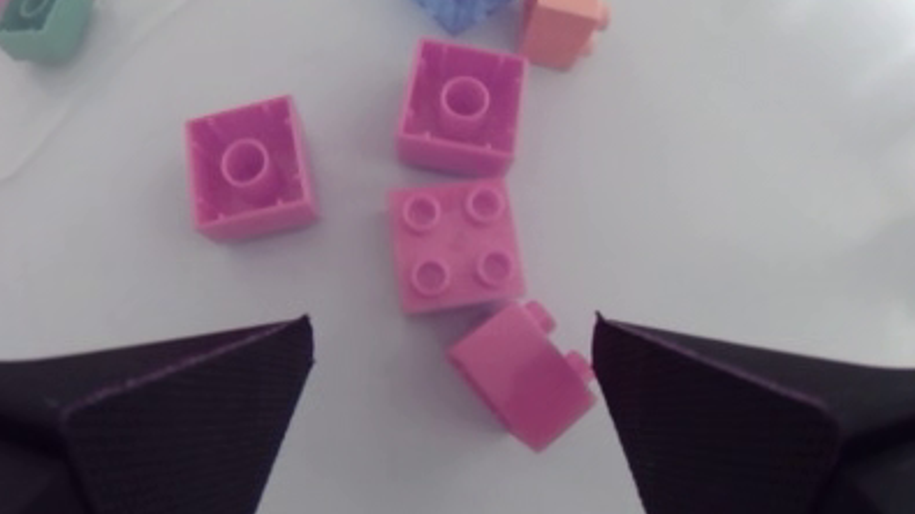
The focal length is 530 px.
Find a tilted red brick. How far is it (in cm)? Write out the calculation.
Pixel: (522, 373)
Edges: (486, 406), (559, 348)
Span in pixels = sqrt((559 - 486)**2 + (406 - 348)**2) = 93 px
Real span ~ 2.1 cm
Depth = focal length * real span / span in pixels = 530 * 2.1 / 93 = 12.0 cm
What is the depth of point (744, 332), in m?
0.150
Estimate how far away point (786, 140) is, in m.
0.172
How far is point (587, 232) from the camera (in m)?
0.155
